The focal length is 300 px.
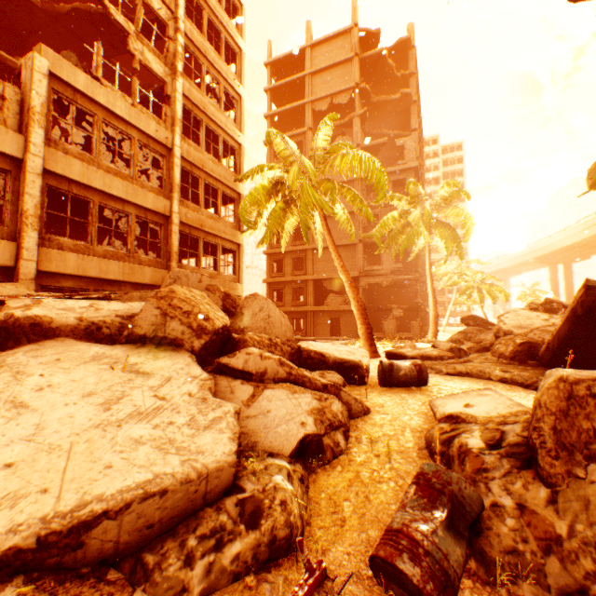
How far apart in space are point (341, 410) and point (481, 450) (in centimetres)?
173

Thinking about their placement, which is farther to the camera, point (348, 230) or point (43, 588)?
point (348, 230)

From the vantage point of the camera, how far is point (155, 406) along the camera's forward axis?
3.29 metres

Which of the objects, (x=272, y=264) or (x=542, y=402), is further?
(x=272, y=264)

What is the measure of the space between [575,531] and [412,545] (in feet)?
3.61

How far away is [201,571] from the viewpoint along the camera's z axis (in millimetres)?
2117

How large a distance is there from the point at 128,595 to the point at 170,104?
1611 cm

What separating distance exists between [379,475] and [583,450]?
1836 millimetres

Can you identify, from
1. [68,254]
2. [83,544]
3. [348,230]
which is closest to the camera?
[83,544]

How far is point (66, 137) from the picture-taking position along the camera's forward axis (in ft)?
41.1

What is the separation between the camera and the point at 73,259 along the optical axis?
30.4ft

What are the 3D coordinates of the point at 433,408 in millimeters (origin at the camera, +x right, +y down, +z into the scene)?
(2075, 1690, 4562)

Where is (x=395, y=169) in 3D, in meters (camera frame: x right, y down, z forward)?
(8.74, -11.50, 26.77)

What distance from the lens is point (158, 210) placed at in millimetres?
12219

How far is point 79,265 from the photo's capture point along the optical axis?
9.42 metres

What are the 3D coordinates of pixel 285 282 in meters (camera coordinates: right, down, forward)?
(-1.32, -1.61, 31.19)

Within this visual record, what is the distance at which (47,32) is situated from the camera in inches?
560

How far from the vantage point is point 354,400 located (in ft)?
15.5

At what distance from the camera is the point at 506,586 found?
2.17 meters

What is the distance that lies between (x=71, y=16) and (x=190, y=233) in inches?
428

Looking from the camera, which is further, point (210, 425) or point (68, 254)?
point (68, 254)

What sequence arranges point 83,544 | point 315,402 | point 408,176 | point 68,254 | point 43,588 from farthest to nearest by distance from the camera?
point 408,176 → point 68,254 → point 315,402 → point 83,544 → point 43,588

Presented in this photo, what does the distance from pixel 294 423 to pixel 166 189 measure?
12.2 metres
